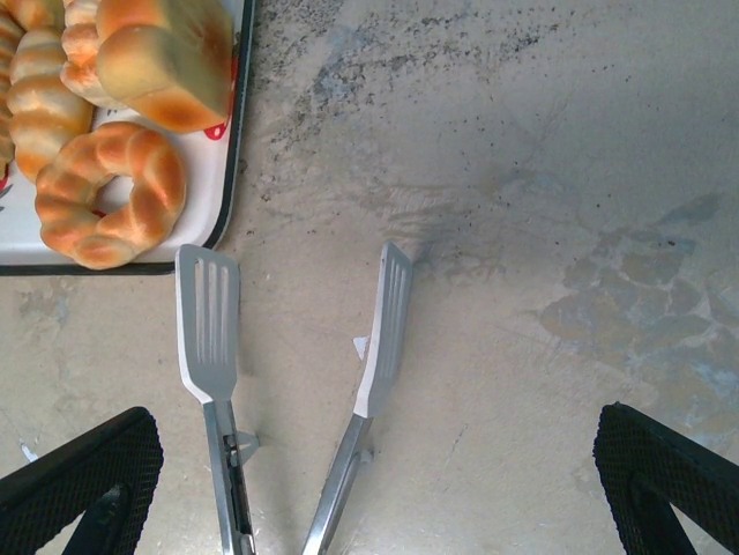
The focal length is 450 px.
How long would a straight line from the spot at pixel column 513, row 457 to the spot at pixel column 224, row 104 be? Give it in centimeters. My estimate is 28.5 centimeters.
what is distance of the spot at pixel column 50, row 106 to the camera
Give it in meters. Somewhere near 0.320 meters.
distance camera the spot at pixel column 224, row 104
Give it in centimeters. 30.7 centimeters or so.
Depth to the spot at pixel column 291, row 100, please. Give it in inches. 12.4 inches from the camera.
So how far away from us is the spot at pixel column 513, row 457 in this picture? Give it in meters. Its depth is about 0.242 meters.
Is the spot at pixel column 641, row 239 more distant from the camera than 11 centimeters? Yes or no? yes
